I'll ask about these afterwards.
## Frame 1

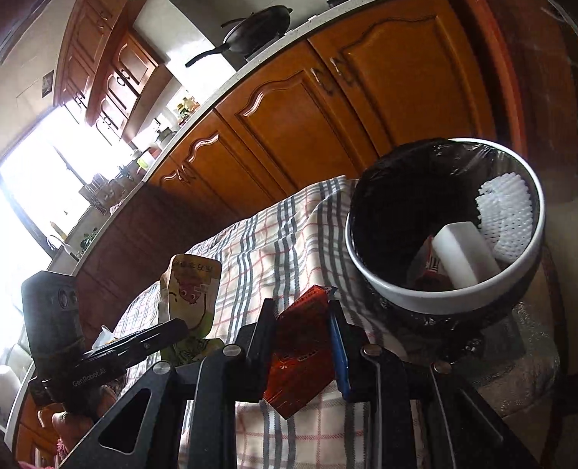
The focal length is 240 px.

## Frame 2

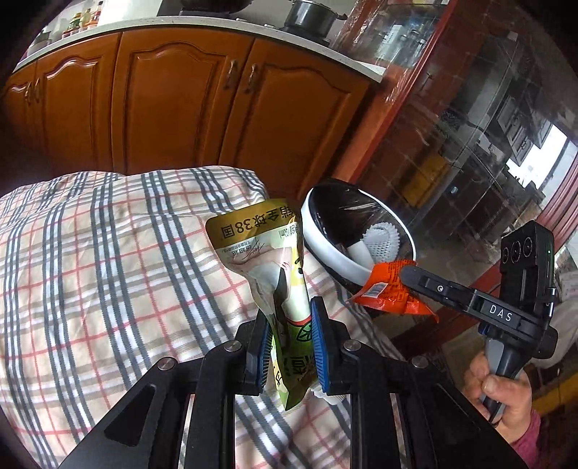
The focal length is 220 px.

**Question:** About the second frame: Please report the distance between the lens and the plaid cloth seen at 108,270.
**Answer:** The camera depth at the plaid cloth seen at 108,270 is 16.0 centimeters.

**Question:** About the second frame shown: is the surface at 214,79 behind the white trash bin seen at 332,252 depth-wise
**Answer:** Yes

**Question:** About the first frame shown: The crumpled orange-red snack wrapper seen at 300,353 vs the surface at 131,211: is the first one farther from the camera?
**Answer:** No

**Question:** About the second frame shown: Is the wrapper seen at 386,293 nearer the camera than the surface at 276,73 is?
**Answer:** Yes

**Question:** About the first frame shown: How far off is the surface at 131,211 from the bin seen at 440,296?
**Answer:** Measured in 3D, the distance from the bin seen at 440,296 to the surface at 131,211 is 162.3 centimeters.

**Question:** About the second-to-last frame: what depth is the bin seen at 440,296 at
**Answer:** The bin seen at 440,296 is at a depth of 12.4 centimeters.

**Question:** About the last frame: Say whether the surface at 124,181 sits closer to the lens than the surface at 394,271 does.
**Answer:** No

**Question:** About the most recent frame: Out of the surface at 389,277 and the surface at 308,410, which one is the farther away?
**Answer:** Seen from the camera, of the surface at 389,277 and the surface at 308,410 the further one is the surface at 389,277.

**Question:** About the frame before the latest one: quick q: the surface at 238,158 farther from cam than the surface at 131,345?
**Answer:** Yes

